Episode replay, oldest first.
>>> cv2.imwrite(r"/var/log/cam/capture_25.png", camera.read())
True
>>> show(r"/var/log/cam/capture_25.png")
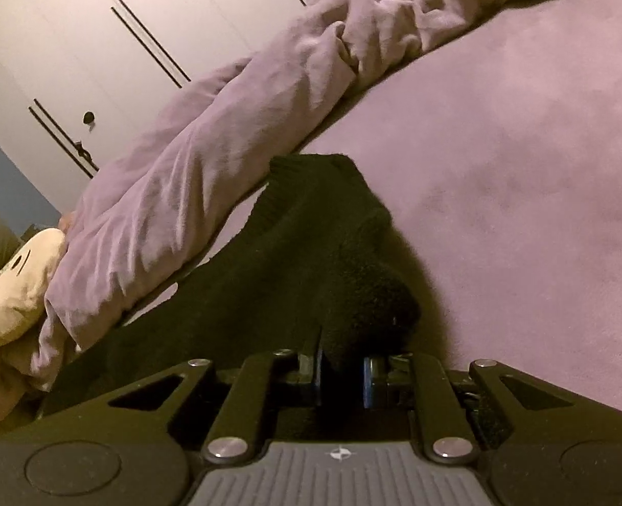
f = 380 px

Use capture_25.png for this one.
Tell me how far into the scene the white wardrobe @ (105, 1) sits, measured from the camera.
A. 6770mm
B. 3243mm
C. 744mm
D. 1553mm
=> D
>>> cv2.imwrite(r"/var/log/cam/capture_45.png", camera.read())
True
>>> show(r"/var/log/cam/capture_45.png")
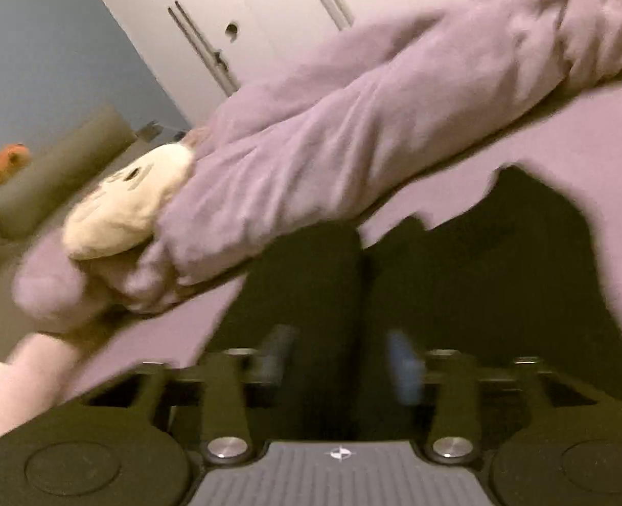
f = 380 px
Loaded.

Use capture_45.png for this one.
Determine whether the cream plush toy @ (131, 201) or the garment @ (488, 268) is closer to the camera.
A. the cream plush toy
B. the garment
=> B
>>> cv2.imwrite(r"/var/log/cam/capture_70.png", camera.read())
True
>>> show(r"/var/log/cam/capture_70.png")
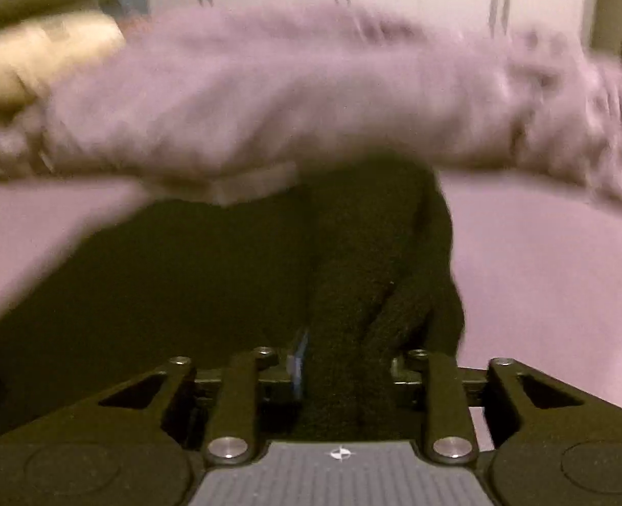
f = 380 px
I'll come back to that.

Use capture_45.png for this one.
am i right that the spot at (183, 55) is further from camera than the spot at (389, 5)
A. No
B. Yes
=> B
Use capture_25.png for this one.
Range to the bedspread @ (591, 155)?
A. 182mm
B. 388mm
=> A
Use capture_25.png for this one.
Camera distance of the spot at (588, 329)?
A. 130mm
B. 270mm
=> A
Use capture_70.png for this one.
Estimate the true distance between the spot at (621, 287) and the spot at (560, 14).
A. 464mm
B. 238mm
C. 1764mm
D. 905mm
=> C
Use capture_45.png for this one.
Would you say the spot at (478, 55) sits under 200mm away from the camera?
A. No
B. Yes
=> A
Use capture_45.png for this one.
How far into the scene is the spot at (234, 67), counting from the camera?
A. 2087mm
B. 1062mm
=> A
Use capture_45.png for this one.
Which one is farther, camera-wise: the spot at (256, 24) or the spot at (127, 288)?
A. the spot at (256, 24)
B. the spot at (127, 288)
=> A
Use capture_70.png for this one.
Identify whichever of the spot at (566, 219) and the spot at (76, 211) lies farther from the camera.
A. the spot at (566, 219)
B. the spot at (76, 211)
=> B
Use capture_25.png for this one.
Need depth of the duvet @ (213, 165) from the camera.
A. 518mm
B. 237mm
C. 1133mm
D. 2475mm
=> A
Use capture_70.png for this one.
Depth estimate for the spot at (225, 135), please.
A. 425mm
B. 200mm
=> A
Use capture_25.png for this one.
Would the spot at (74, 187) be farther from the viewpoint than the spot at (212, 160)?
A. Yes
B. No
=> A
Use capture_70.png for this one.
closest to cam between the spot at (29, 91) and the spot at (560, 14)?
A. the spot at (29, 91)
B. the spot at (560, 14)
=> A
